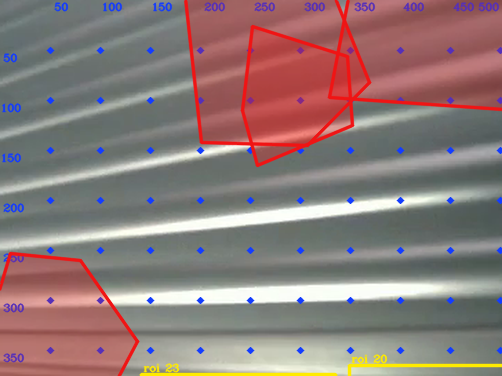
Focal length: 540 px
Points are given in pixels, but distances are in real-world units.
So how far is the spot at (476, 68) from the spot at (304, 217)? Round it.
1 inch.
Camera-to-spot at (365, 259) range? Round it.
3 inches.
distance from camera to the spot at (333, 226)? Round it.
3 inches.
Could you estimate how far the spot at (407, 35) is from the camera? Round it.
3 inches.
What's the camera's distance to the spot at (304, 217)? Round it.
3 inches.
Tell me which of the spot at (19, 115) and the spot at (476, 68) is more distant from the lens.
The spot at (19, 115).
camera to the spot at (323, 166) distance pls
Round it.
3 inches.
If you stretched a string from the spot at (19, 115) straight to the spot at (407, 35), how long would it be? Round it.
3 inches.
